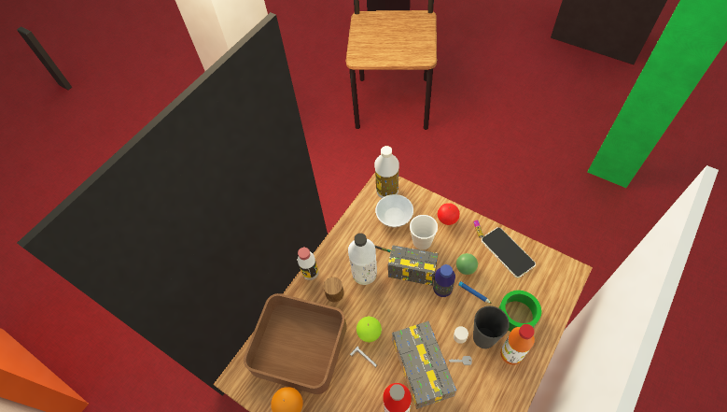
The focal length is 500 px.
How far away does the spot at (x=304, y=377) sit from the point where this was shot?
~1.20 meters

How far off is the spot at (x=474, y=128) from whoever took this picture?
~2.74 meters

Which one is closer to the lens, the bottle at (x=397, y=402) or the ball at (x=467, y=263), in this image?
the bottle

